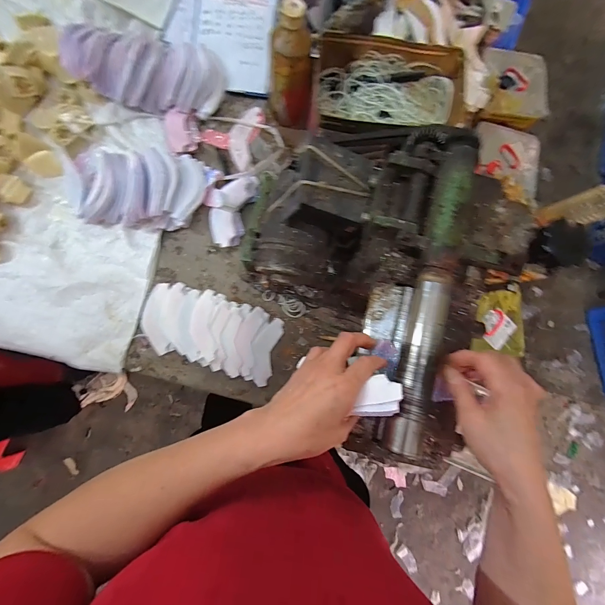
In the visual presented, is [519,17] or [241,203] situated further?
[519,17]

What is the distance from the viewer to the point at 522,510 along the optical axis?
239mm

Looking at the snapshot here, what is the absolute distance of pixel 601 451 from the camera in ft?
4.414

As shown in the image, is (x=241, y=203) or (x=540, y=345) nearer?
(x=241, y=203)

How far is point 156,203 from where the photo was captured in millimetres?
494

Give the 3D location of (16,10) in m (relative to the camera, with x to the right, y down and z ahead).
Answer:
(-0.505, -0.514, 0.534)

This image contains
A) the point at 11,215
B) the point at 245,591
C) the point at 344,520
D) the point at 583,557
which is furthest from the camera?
the point at 583,557

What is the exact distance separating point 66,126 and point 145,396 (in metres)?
0.937

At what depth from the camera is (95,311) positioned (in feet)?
1.649

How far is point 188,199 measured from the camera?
51.3 centimetres

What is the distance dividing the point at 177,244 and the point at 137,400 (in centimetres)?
87.1

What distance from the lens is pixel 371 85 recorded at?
0.470 meters

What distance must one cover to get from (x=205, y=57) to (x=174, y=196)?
26.2 cm

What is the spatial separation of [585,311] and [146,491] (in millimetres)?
1843

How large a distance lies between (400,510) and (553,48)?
2127mm

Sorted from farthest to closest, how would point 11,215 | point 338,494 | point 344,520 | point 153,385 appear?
1. point 153,385
2. point 11,215
3. point 338,494
4. point 344,520

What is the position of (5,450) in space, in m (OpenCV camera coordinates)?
(-0.979, 0.489, 0.998)

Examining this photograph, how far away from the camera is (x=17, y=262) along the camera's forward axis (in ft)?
1.667

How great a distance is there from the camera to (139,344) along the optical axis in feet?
1.669

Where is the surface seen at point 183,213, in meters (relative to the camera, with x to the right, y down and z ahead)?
(-0.200, -0.151, 0.511)

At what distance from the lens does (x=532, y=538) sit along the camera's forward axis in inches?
9.17

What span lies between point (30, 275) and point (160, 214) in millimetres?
245

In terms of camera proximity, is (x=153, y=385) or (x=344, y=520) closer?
(x=344, y=520)
